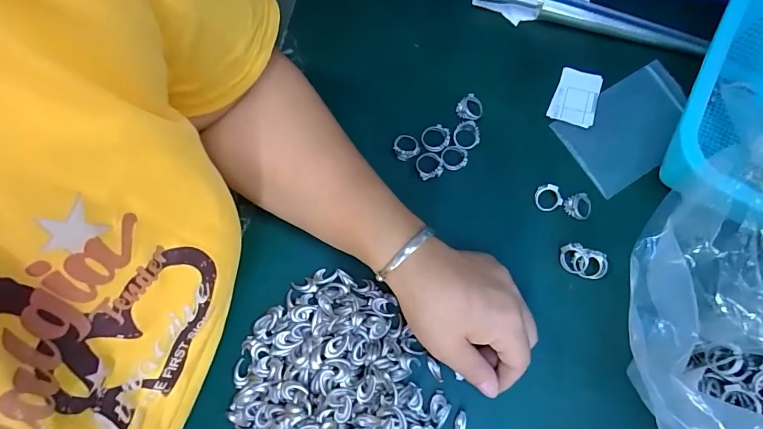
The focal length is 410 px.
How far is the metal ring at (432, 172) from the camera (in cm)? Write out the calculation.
Opposite edges: (425, 153), (432, 178)
True span ≈ 2.2 cm
Apparent span = sqrt((432 - 425)^2 + (178 - 153)^2) = 26 px
Depth = focal length * true span / apparent span = 410 * 2.2 / 26 = 34.7 cm
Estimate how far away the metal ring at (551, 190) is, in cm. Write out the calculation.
Opposite edges: (533, 199), (563, 199)
True span ≈ 2.4 cm
Apparent span = 563 - 533 = 30 px
Depth = focal length * true span / apparent span = 410 * 2.4 / 30 = 32.8 cm
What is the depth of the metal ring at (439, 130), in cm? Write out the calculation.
Opposite edges: (420, 138), (450, 138)
True span ≈ 2.5 cm
Apparent span = 450 - 420 = 30 px
Depth = focal length * true span / apparent span = 410 * 2.5 / 30 = 34.2 cm
